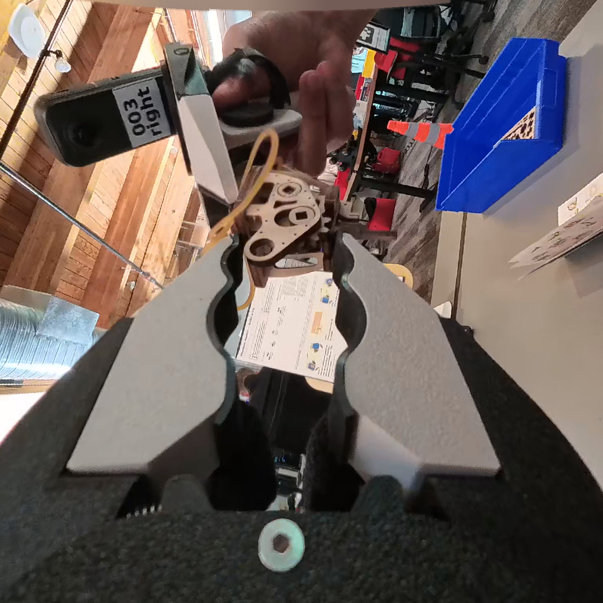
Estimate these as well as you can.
Q: Farther one, the spot at (588,123) or the wooden model at (289,225)?
A: The spot at (588,123)
Q: What's the depth to the spot at (316,431)? (Unit: millimetres)
A: 104 millimeters
Q: In this picture, how far from the camera is the spot at (259,78)? (Unit: millimetres)
A: 201 millimeters
Q: The spot at (191,573) is how far from the camera? (Unit: millimetres)
A: 49 millimeters
Q: am i right that the spot at (405,451) is further from camera than the spot at (454,146)
Yes or no?
A: No
Q: At what distance from the camera does the spot at (433,513) appear? (Unit: millimetres)
A: 64 millimeters
